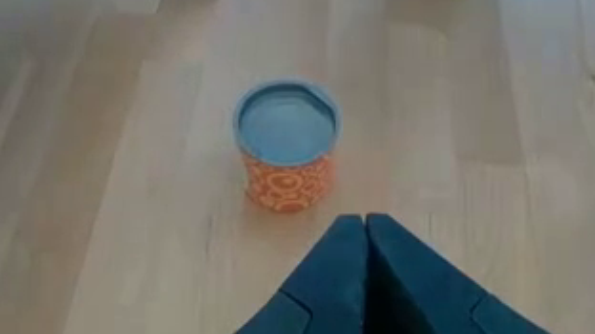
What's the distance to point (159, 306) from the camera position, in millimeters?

Estimated at 375mm.

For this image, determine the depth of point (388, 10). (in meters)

I'd estimate 0.508m.

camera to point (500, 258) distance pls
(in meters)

About 0.394m.

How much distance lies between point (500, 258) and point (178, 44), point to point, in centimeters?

Straight line: 28.6cm.

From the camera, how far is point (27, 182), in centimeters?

It's 41.7cm away.

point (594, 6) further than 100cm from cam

no

